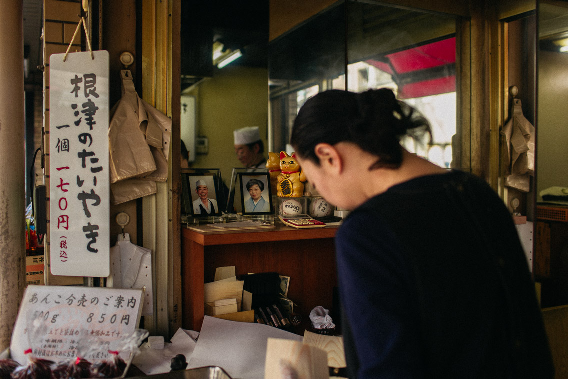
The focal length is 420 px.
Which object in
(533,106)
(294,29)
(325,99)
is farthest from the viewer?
(294,29)

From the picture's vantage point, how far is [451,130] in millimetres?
2768

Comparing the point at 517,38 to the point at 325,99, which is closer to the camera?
the point at 325,99

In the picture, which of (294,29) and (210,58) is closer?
(294,29)

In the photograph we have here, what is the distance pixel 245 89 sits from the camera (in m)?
4.84

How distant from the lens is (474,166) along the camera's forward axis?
105 inches

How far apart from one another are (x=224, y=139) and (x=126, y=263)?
308 centimetres

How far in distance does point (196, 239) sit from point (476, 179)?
43.8 inches

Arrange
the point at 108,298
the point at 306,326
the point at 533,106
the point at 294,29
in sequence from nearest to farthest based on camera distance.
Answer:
the point at 108,298 → the point at 306,326 → the point at 533,106 → the point at 294,29

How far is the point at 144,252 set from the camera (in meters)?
1.71

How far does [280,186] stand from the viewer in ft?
6.37

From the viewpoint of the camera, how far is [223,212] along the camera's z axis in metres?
2.01

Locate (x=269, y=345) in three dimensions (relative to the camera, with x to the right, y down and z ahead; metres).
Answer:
(-0.03, 0.35, 0.96)

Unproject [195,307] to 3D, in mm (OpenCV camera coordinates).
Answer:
(-353, 469, 1691)

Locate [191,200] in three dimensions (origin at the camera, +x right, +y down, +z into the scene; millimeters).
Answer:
(-405, 48, 1867)

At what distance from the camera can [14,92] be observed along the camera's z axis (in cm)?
163

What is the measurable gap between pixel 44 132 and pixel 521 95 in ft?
8.54

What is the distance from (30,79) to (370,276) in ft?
26.2

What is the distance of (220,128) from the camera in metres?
4.71

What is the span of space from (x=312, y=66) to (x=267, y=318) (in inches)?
86.6

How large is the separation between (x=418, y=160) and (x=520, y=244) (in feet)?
0.83

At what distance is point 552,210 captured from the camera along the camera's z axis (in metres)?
2.49

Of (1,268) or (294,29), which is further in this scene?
(294,29)
